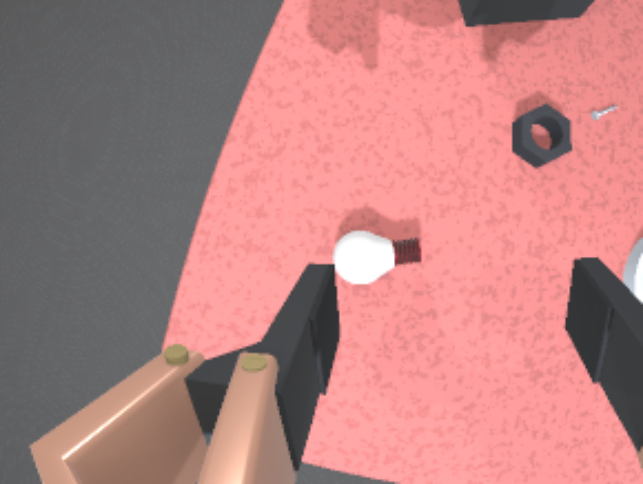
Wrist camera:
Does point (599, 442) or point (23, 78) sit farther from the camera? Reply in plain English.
That would be point (23, 78).
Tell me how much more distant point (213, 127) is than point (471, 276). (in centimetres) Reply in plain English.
Close to 90.4 cm.
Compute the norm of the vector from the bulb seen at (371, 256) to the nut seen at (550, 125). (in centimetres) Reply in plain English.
Straight line: 16.3 cm.
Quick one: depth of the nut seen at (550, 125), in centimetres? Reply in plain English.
Estimated at 29.6 cm.
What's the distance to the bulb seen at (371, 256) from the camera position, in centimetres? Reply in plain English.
It's 27.6 cm away.
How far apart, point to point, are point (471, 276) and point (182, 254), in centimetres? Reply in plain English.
Somewhere around 100.9 cm.
